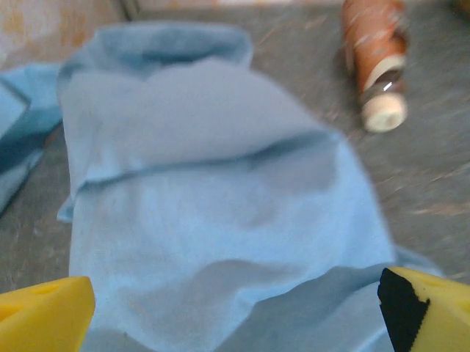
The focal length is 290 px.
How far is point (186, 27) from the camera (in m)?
0.257
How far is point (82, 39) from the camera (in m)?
0.407
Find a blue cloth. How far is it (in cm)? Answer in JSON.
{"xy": [229, 232], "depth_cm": 14.8}
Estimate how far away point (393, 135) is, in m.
0.262
